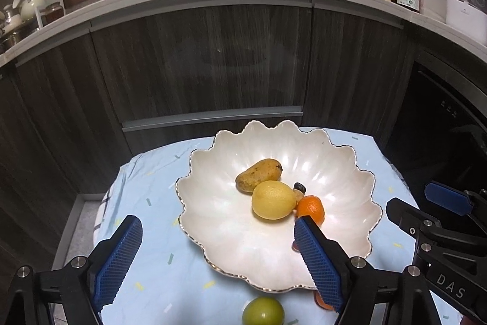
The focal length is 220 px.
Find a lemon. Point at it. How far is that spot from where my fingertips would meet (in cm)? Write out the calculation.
Where the fingertips would meet: at (217, 216), depth ≈ 13.1 cm
Lemon: at (272, 197), depth ≈ 27.6 cm
Ahead = object depth - fingertip depth = 27.6 - 13.1 = 14.5 cm
Right of the fingertips ≈ 7.2 cm
Down from the fingertips ≈ 1.5 cm
Total distance = √(ahead² + right² + down²) = √(14.5² + 7.2² + 1.5²) = 16.3 cm
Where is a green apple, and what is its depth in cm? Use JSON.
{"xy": [263, 315], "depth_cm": 17.8}
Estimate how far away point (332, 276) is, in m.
0.065
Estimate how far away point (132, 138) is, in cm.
68.3
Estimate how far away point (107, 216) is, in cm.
31.6
